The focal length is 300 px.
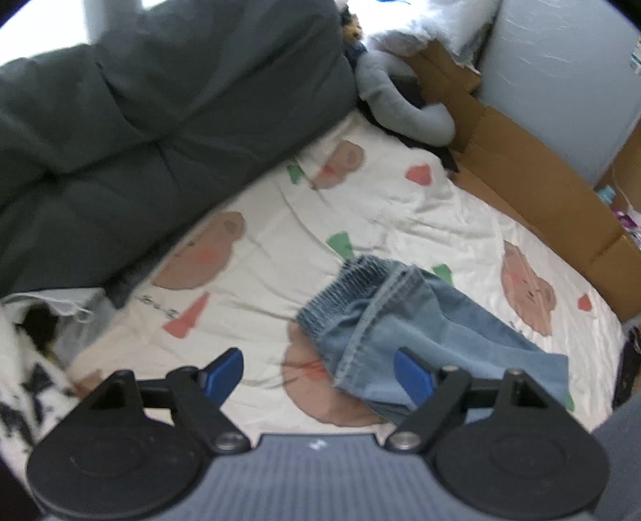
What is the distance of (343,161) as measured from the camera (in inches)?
25.09

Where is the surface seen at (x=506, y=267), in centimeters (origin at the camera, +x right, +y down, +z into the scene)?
(42.1, 0.8, 58.2)

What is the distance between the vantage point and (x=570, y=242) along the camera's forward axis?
63.1cm

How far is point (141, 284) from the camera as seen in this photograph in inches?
18.20

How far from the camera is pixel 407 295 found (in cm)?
42.4

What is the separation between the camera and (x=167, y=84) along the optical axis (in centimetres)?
35.2

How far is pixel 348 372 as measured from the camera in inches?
14.46

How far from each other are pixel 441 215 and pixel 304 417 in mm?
506

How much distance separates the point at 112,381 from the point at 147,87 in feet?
1.427

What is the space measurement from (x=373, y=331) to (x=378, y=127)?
532 mm

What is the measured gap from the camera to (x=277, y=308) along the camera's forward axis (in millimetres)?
472

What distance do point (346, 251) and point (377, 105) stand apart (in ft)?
1.216

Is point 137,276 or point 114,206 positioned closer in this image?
point 114,206

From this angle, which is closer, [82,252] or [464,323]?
[82,252]

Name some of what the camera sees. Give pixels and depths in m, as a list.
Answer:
- dark grey cushion [139,120]: 0.354 m
- grey neck pillow [405,112]: 0.613 m
- bear-print sheet [248,281]: 0.493 m
- folded blue jeans [405,325]: 0.420 m

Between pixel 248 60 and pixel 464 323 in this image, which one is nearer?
pixel 248 60

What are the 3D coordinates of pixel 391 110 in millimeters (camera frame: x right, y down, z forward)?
(163, -349, 614)

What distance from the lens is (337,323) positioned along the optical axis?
40.5cm
